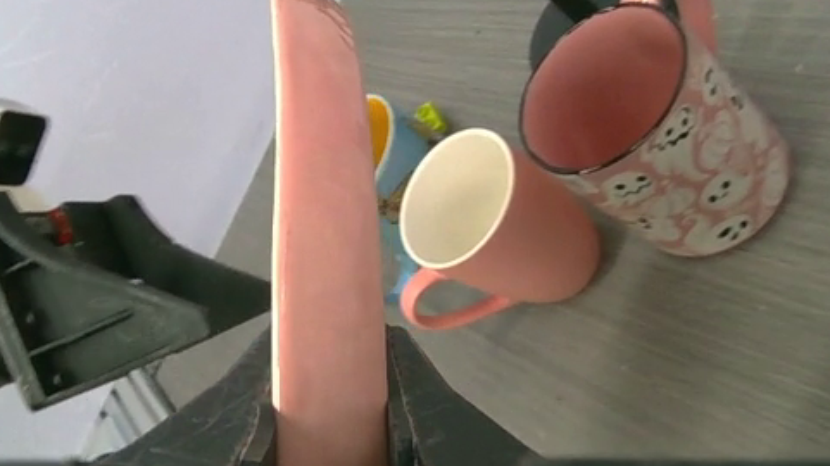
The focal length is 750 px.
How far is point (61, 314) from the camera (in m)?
0.329
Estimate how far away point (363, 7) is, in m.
0.770
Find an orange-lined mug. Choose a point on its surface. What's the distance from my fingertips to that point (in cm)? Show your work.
Where the fingertips would meet: pixel (337, 333), depth ≈ 14.9 cm
Orange-lined mug: pixel (646, 126), depth ≈ 31.9 cm
Forward = object depth - fingertip depth = 31.9 - 14.9 = 17.0 cm
Right of the fingertips ≈ 12.9 cm
Down from the fingertips ≈ -6.9 cm
Straight-line distance = √(forward² + right² + down²) = √(17.0² + 12.9² + (-6.9)²) = 22.4 cm
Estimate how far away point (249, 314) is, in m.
0.418
